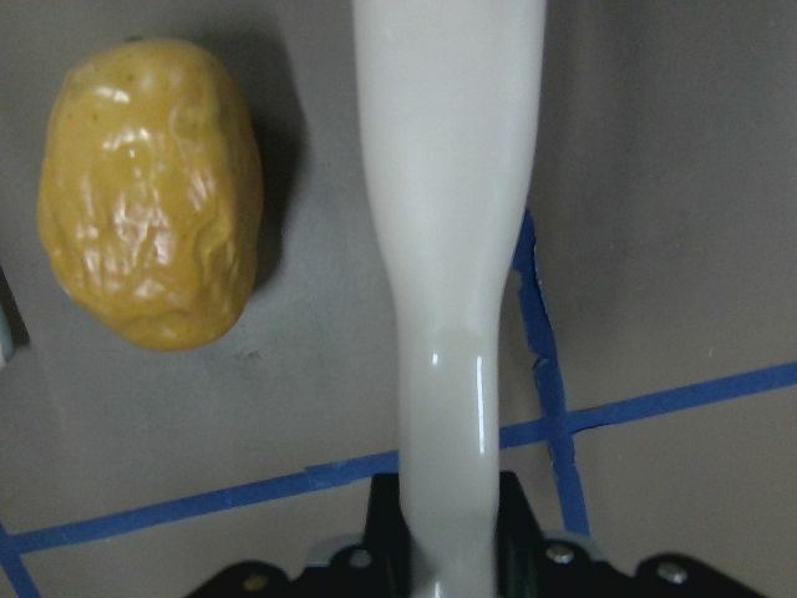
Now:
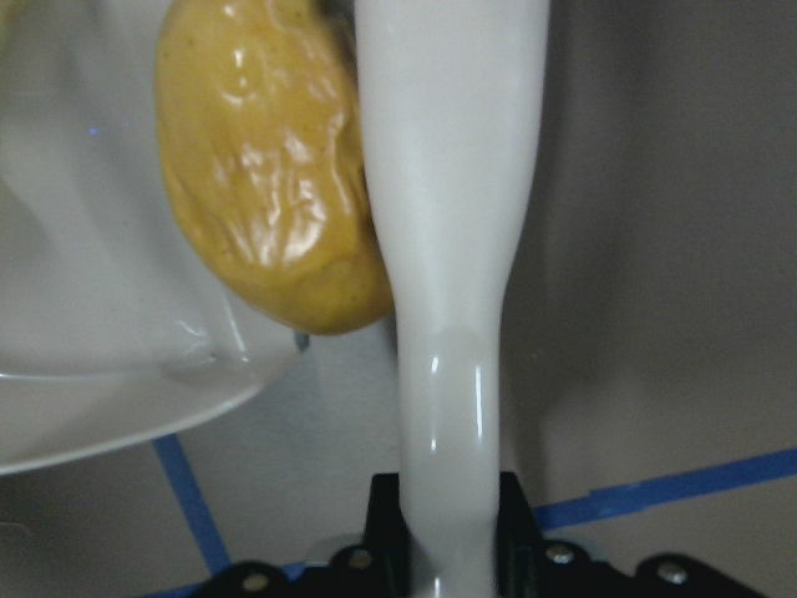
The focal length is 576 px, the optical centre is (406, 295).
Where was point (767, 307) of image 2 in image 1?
hidden
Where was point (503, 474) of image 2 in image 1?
on the gripper
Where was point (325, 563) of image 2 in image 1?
on the gripper
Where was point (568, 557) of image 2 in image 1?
on the gripper
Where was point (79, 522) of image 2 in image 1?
out of view
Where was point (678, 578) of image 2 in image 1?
on the gripper
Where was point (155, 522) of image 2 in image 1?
out of view
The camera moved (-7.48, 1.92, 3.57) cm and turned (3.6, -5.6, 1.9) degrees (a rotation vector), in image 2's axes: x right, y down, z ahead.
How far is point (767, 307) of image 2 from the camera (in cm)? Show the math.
Match in image 1: hidden, so can't triangulate
Depth ~ 17.6 cm
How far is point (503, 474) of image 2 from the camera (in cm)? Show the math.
Match in image 1: it moves with the camera, so can't triangulate
Depth ~ 15.7 cm
